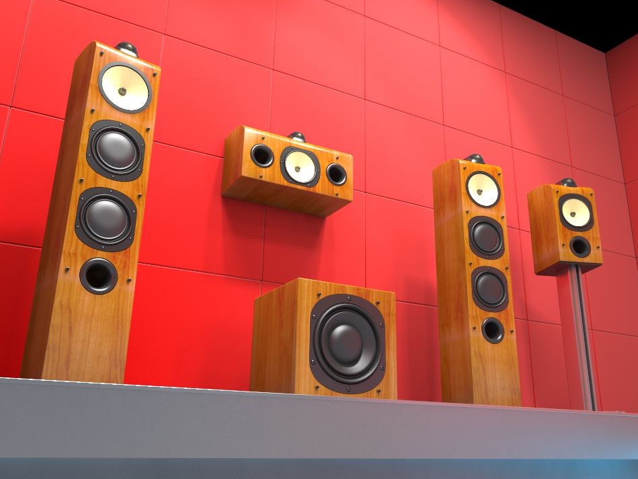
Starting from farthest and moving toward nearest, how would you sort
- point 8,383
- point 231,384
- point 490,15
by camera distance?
point 490,15 > point 231,384 > point 8,383

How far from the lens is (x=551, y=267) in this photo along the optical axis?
8.66 ft

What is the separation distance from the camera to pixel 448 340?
2348mm

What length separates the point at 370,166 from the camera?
9.40ft

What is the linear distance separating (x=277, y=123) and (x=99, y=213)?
1212 millimetres

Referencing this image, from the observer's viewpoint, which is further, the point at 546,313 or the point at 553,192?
the point at 546,313

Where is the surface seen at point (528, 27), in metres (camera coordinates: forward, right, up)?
(3.81, 1.34, 1.36)

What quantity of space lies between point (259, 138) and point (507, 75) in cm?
193

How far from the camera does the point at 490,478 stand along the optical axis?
1978 mm

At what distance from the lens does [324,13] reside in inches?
118

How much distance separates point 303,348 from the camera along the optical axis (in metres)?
1.75

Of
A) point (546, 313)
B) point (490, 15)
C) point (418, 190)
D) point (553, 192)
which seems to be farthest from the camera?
point (490, 15)

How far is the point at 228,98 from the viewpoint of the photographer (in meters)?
2.59

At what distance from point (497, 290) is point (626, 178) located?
6.93 feet

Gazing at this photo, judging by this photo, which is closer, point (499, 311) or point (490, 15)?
point (499, 311)

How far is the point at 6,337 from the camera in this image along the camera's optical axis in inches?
76.2

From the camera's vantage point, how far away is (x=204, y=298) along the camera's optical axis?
90.2 inches

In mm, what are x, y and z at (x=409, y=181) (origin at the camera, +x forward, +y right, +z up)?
(2962, 451, 289)

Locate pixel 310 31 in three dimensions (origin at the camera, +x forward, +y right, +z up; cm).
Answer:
(291, -4, 102)

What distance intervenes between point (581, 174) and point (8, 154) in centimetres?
312

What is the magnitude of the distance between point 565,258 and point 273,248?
1.26m

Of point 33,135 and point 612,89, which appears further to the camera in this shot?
point 612,89

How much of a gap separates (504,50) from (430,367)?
6.74 ft
